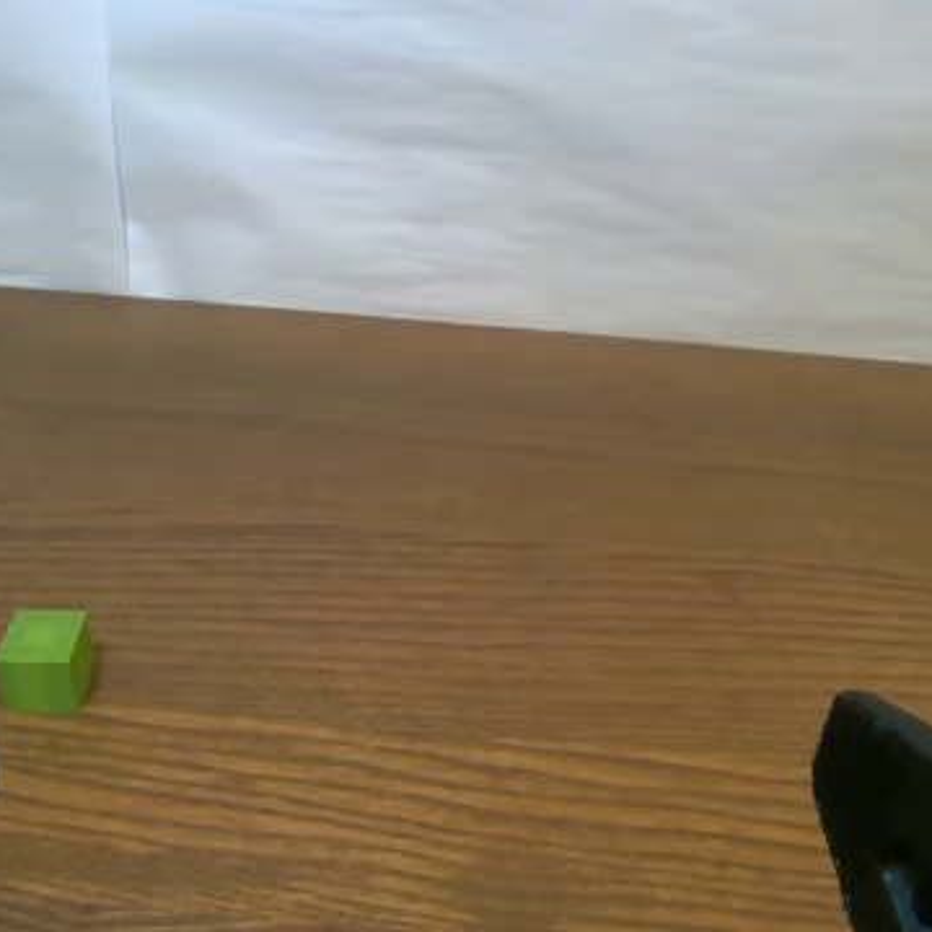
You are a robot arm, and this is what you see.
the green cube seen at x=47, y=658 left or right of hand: left
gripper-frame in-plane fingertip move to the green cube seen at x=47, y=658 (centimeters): left: 12.7 and down: 12.6
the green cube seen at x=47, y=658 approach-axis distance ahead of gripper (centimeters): 15.7
